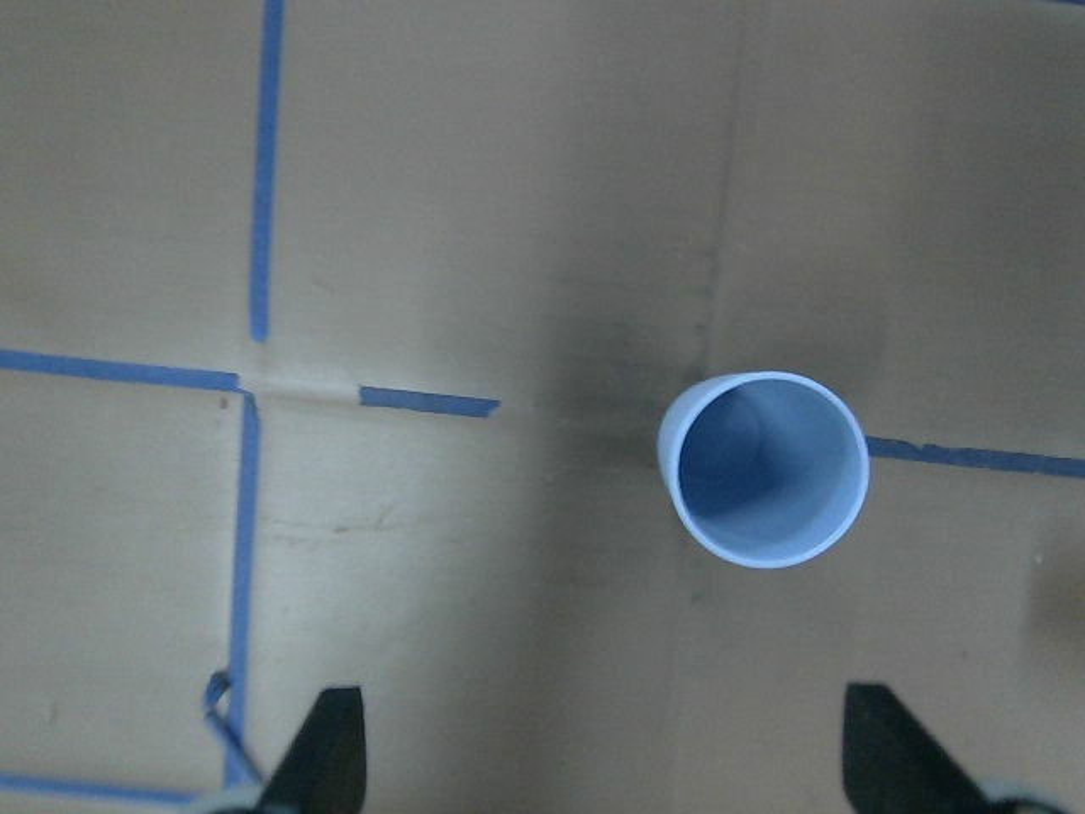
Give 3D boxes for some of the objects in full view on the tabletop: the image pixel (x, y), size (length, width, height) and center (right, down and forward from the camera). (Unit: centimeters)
light blue cup: [763, 468]; [8.1, 7.7, 10.5]; [8.9, 2.1, 36.0] cm

